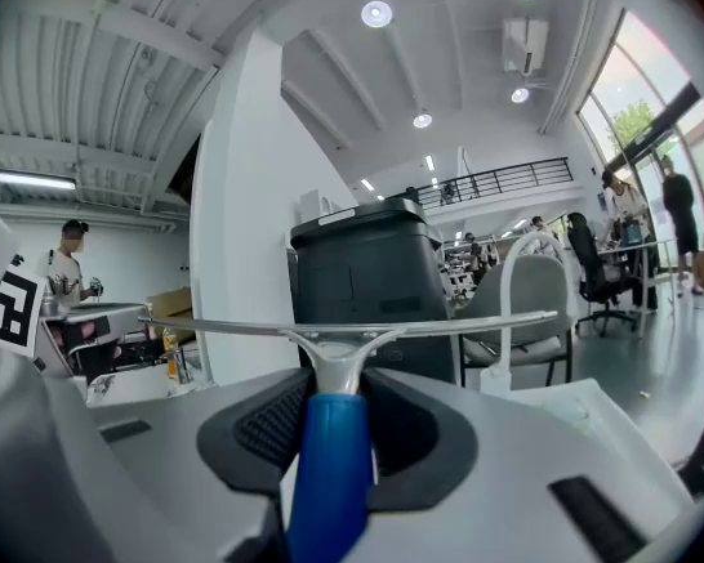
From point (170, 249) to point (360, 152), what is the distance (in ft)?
19.367

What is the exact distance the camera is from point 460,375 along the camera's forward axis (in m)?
0.697

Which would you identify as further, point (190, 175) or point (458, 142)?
point (458, 142)

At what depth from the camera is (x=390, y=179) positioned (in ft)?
19.259

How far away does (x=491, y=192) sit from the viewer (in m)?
4.659

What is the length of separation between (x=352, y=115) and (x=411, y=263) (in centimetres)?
616.9

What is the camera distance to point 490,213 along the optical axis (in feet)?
15.130

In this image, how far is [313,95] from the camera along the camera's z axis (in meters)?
3.714

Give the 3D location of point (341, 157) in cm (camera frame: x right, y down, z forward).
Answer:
(-32.9, -420.3, 588.9)

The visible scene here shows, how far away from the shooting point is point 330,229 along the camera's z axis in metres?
0.633

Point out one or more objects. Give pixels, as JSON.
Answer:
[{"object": "bar", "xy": [352, 329]}, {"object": "blue handle", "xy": [328, 487]}]

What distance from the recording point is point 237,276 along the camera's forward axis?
0.483m

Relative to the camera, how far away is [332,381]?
0.096m

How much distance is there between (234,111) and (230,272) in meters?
0.577

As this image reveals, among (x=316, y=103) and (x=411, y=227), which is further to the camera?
(x=316, y=103)

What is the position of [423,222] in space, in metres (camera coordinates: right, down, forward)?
(0.237, -0.193, 0.607)

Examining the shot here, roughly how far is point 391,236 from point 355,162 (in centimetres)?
647.8

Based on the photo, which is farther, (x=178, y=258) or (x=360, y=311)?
(x=178, y=258)
